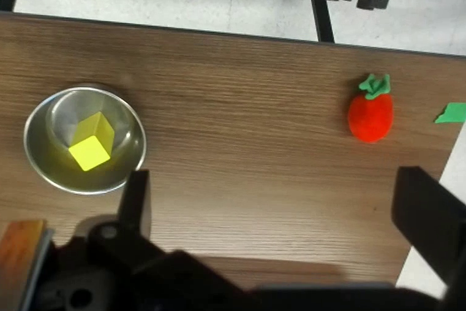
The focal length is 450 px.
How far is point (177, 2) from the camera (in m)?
1.143
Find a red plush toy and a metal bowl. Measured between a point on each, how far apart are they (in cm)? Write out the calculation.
Red plush toy: at (370, 117), depth ≈ 49.5 cm
Metal bowl: at (84, 186), depth ≈ 50.2 cm
Difference in the image plane ≈ 32.6 cm
Depth difference = 50.2 - 49.5 = 0.7 cm
Straight-line distance = √(difference in the image plane² + depth difference²) = √(32.6² + 0.7²) = 32.6 cm
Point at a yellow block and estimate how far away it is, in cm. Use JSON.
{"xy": [92, 142], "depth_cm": 44.9}
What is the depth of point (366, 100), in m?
0.496
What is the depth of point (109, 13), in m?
1.144
